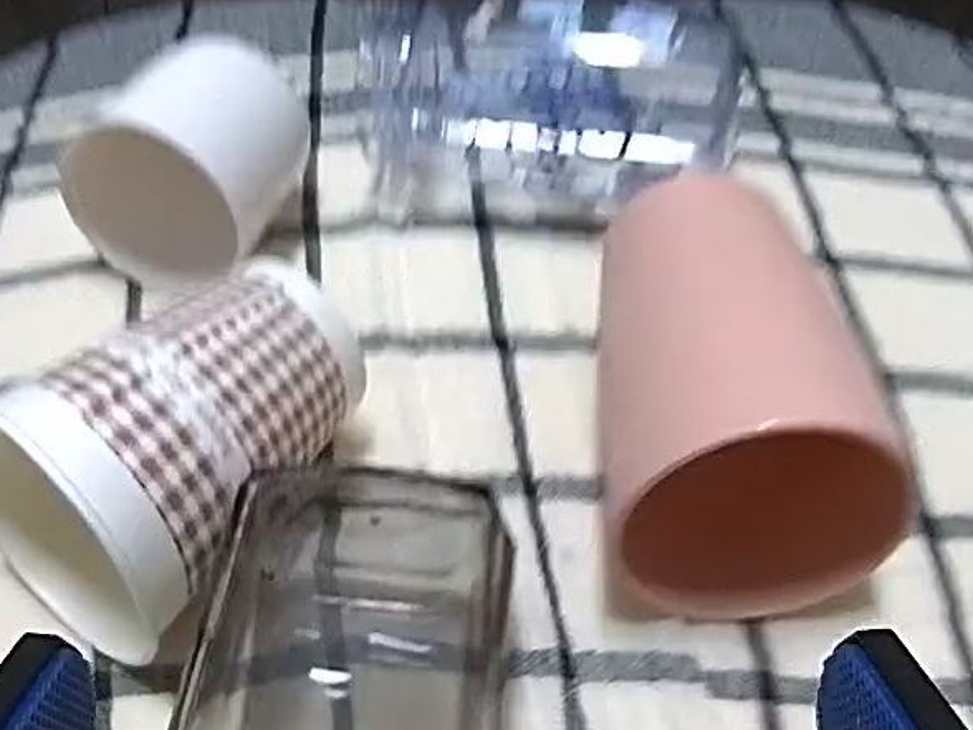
Q1. Setting something down next to the white cup at <187, 159> but not between the pink cup at <692, 331> and the white cup at <187, 159>, which side of the white cup at <187, 159> should it go, left or right?
A1. Left

Q2. Dragging the pink cup at <692, 331> to the right in the image: toward the centre or away from the centre?
A2. Away from the centre

